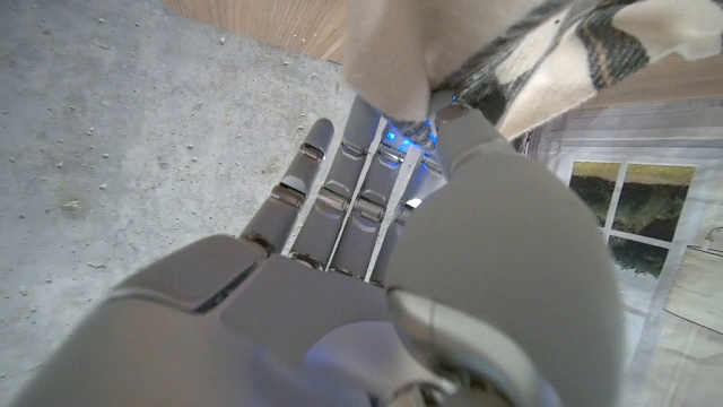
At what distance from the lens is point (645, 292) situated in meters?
0.454

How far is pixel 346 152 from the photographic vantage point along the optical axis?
11.9 centimetres

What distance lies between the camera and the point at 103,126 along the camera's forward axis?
1.113 feet

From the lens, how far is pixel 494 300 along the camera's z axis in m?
0.045

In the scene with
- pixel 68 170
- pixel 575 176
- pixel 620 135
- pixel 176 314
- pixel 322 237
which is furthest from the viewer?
pixel 575 176

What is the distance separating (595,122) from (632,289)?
0.309 m

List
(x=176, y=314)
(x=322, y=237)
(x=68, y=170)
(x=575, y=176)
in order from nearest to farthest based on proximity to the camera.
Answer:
(x=176, y=314) < (x=322, y=237) < (x=68, y=170) < (x=575, y=176)

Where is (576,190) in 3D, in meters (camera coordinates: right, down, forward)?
(0.457, -0.044, 0.546)

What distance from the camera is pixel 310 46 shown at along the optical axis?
38.7 cm

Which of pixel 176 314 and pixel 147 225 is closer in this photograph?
pixel 176 314

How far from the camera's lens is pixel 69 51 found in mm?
311

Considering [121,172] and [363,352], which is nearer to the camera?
[363,352]

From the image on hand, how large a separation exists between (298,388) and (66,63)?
1.600 ft

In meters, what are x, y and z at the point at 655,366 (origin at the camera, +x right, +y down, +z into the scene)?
(0.507, 0.250, 0.440)

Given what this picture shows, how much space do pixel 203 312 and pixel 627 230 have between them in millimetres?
679

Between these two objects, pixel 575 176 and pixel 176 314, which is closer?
pixel 176 314

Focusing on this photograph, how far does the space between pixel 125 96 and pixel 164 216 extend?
6.29 inches

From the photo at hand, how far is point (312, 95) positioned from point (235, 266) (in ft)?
1.421

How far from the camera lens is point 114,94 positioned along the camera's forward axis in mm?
336

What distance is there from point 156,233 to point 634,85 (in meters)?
0.758

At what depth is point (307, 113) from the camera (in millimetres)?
449

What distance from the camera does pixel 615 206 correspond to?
49.4 centimetres

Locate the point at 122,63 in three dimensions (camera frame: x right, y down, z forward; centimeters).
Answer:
(-32.2, -18.1, 33.3)
